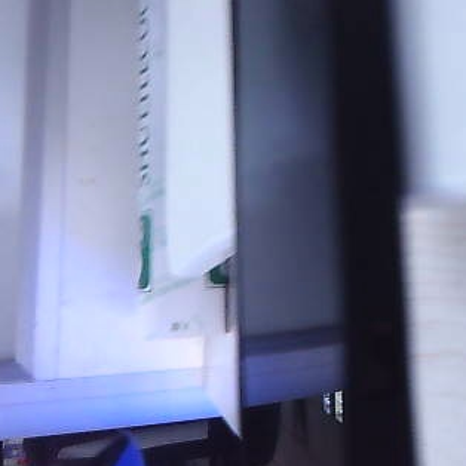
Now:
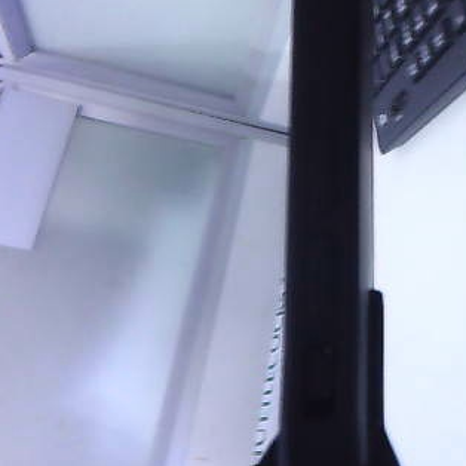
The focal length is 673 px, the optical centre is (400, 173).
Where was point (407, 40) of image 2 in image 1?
out of view
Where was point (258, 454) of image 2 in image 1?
[148, 161]
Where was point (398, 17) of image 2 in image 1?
out of view
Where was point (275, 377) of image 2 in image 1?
[150, 68]
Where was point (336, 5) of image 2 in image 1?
moved
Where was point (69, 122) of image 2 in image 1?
out of view
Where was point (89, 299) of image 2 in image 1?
out of view
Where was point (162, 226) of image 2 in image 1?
out of view
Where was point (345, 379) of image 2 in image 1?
on the gripper
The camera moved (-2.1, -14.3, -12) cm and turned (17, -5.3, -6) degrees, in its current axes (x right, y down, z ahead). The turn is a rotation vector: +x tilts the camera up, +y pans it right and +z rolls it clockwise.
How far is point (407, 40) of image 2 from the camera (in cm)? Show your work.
In image 1: out of view, so can't triangulate
Depth: about 38.1 cm
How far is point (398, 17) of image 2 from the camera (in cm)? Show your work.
In image 1: out of view, so can't triangulate
Depth: about 39.3 cm
